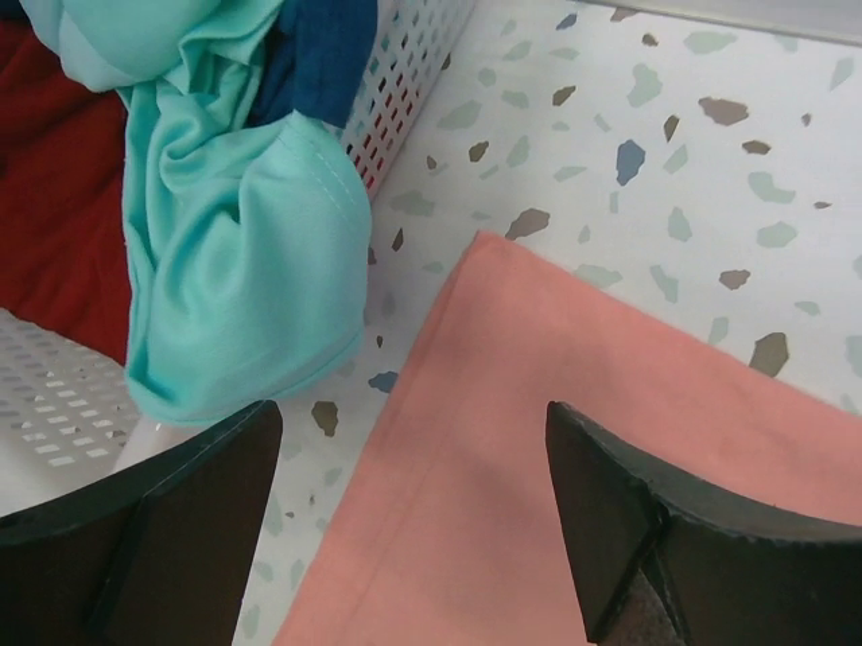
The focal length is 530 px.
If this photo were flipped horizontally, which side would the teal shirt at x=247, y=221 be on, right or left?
Right
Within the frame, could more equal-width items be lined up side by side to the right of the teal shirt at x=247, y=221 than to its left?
Yes
